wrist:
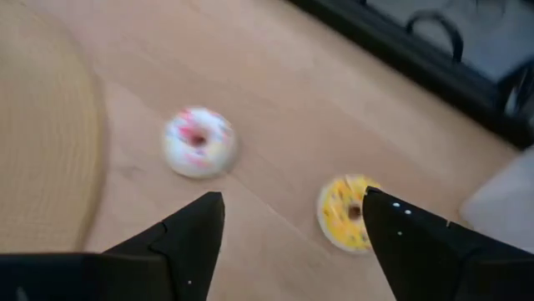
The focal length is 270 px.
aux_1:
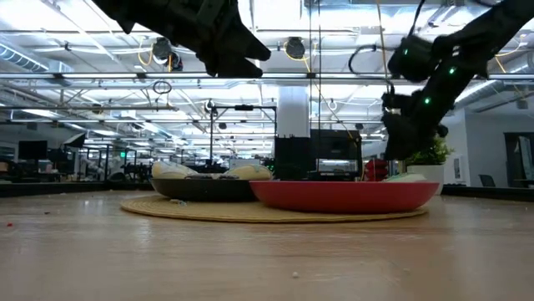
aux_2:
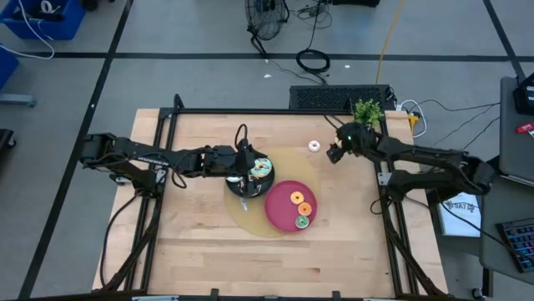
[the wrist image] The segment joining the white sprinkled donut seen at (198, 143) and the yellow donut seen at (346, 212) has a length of 106 mm.
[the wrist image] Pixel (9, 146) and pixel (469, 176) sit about 328 mm from each other.
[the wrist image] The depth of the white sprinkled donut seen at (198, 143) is 179 mm.
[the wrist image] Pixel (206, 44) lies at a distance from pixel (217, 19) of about 31 mm.
